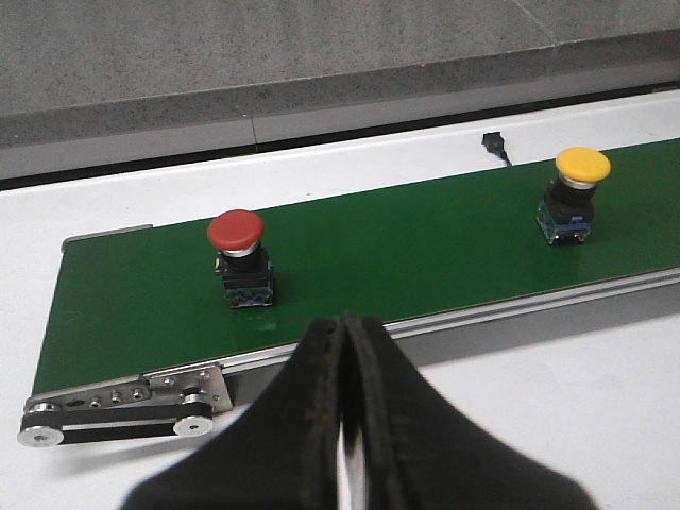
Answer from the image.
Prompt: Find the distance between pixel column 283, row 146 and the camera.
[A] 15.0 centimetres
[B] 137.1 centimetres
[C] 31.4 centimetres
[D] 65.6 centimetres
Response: D

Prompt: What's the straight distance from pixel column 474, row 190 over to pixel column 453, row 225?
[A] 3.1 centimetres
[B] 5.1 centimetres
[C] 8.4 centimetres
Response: B

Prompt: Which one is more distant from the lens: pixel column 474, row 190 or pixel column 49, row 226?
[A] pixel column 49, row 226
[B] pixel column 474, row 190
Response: A

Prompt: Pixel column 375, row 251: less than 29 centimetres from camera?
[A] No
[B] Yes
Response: A

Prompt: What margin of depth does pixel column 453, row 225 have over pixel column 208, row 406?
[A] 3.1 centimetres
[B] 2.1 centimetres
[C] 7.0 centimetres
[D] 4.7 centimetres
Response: C

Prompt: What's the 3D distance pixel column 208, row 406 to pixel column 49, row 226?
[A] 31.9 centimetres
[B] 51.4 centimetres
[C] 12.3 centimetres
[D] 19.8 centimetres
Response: A

